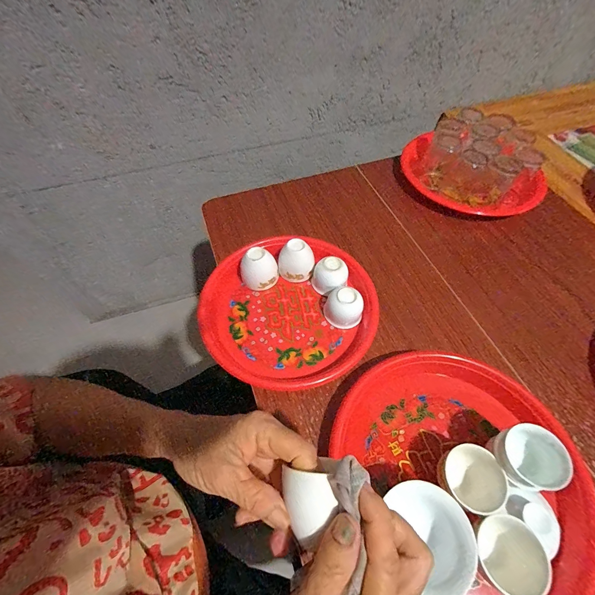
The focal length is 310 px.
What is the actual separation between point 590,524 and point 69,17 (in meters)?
0.927

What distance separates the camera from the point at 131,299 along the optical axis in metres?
1.033

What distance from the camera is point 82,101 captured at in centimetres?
57.9

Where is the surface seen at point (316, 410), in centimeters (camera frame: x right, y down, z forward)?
(2.3, 13.7, 37.5)

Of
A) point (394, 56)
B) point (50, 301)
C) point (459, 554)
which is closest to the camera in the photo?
point (459, 554)

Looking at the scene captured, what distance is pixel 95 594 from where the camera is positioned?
9.47 inches

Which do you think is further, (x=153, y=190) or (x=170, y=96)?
(x=153, y=190)

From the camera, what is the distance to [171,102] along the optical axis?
2.046 feet

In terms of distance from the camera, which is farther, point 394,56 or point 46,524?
point 394,56

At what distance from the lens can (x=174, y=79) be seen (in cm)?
59.7

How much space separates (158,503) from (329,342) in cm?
28.2

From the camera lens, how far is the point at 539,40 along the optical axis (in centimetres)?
76.8

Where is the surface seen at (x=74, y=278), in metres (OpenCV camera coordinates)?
(-0.645, -0.055, 0.899)

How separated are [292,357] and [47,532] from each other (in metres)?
0.271

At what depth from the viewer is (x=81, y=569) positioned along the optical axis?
234 millimetres

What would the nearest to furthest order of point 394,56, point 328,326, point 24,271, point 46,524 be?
point 46,524, point 328,326, point 394,56, point 24,271

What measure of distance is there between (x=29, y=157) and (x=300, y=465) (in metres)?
0.778

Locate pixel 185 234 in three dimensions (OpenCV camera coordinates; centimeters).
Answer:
(-32.3, -18.2, 89.5)

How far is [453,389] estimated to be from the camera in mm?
379

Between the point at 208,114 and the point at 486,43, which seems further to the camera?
the point at 486,43

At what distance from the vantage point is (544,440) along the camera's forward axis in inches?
11.77

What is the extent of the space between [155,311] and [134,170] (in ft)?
1.745

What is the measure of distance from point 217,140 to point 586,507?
834 mm
